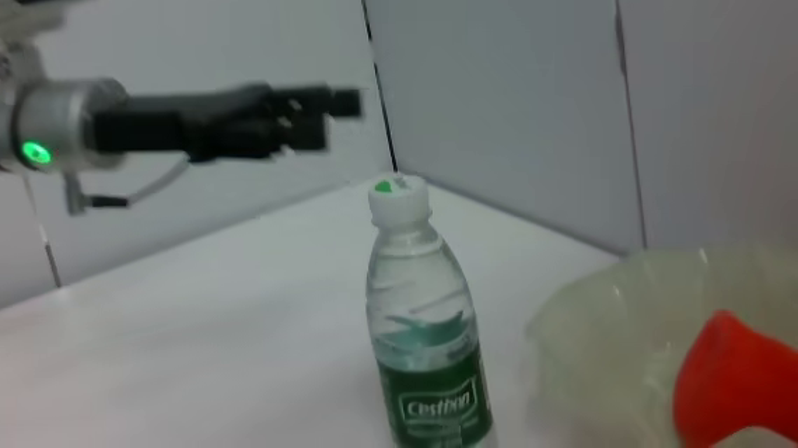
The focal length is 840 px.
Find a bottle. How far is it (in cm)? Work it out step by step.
Position in the image: (429, 343)
Edge pixels: (367, 321), (472, 304)
Size in the image = √((472 - 367)² + (321 - 304)²) = 106 px
Actual size ≈ 5.7 cm
Depth = focal length × actual size / size in the image = 840 × 5.7 / 106 = 45.2 cm
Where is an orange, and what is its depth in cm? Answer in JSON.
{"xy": [744, 385], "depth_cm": 43.5}
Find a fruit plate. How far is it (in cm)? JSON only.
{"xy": [588, 329], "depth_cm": 54.4}
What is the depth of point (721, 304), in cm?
55.5
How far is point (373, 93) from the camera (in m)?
1.016
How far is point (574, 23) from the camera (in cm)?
68.1
